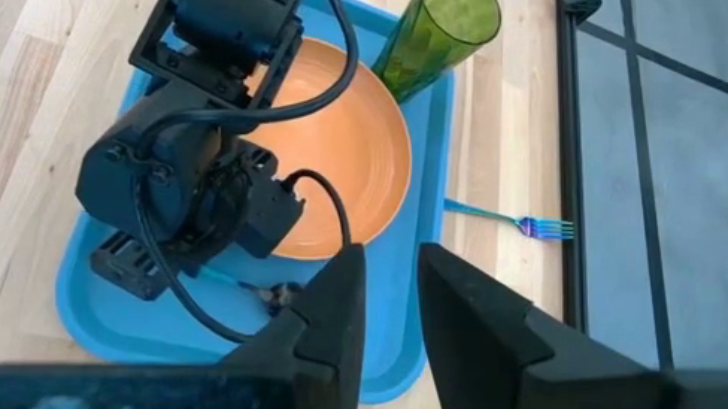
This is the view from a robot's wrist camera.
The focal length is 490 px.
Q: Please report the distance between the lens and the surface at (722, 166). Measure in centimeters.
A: 221.0 centimeters
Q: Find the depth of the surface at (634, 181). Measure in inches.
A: 77.2 inches
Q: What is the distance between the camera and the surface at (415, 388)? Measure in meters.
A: 0.511 meters
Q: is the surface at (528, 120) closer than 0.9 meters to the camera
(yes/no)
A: yes
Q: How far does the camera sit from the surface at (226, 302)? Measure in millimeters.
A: 456 millimeters
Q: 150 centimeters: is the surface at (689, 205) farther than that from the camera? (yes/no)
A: yes
